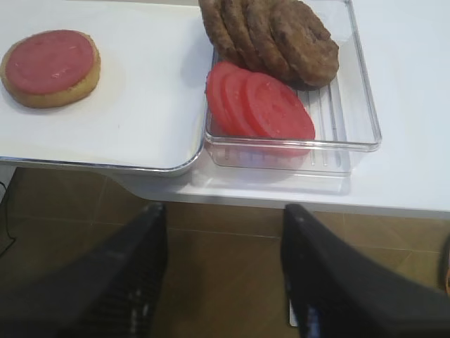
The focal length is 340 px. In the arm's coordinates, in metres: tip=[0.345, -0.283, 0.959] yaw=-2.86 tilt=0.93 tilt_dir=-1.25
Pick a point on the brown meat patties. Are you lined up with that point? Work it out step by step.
Brown meat patties: at (281, 36)
Where the gripper would land if it went straight down: (234, 298)
Gap right in the image ≈ 0.044 m
Gap up in the image ≈ 0.205 m
Image right, in the arm's axes = (cos(yaw), sin(yaw)) = (cos(-2.86), sin(-2.86)) = (-0.961, -0.278)
Image up, in the arm's axes = (-sin(yaw), cos(yaw)) = (0.278, -0.961)
Move = gap right × image right + gap up × image up = 0.044 × (-0.961, -0.278) + 0.205 × (0.278, -0.961) = (0.015, -0.209) m
Goal = tip + move = (0.345, -0.283) + (0.015, -0.209) = (0.360, -0.492) m
Length of the move = √(0.015² + (-0.209)²) = 0.210 m
Lined up (within 0.02 m)? 0.210 ≥ 0.02, so no
